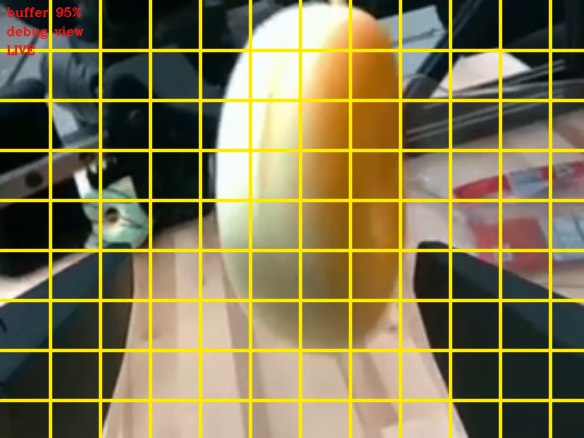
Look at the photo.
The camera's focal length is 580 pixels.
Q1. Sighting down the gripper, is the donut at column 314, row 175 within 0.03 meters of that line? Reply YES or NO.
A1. YES

